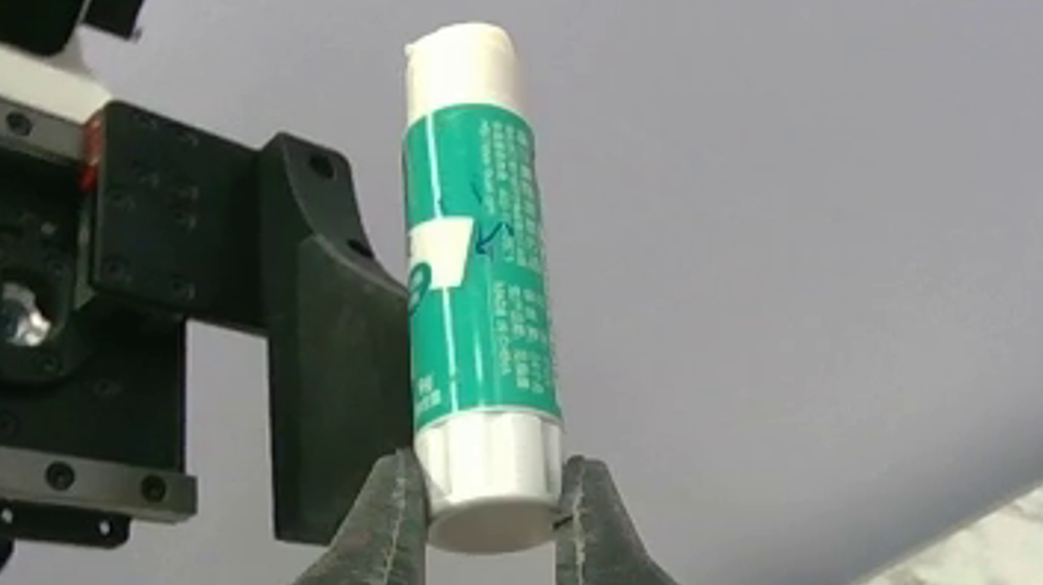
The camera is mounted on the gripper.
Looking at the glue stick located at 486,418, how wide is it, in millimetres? approximately 18 millimetres
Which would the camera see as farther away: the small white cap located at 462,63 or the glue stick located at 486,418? the small white cap
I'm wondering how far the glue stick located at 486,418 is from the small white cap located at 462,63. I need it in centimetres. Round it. approximately 6 centimetres
